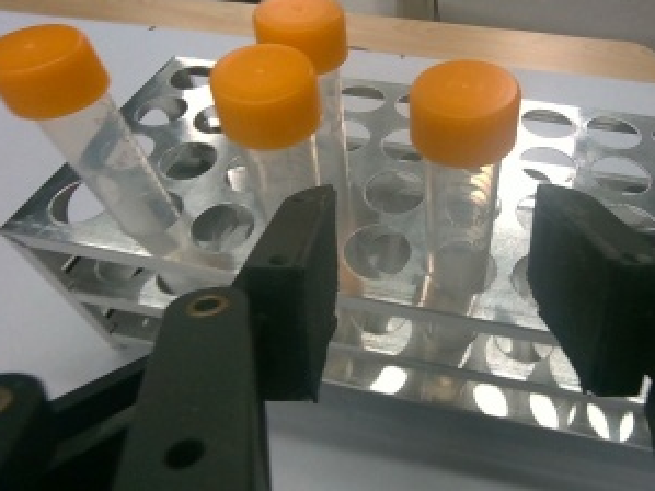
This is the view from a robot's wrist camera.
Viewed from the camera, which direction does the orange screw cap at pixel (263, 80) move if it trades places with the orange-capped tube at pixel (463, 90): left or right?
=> right
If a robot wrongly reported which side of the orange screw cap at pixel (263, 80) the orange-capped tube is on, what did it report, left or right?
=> left
